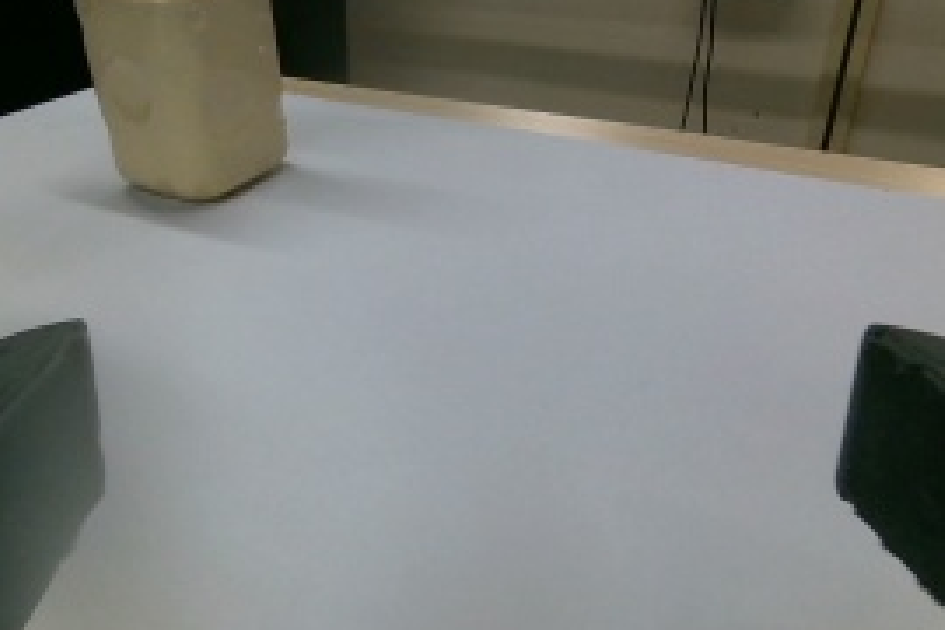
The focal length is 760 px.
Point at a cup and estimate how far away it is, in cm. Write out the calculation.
Position in the image: (183, 78)
Edge pixels: (98, 102), (276, 67)
Apparent size = sqrt((276 - 98)**2 + (102 - 67)**2) = 181 px
Physical size ~ 9.7 cm
Distance = focal length * physical size / apparent size = 760 * 9.7 / 181 = 40.7 cm
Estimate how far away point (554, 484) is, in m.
0.222
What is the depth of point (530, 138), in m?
0.473
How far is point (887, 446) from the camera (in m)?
0.082
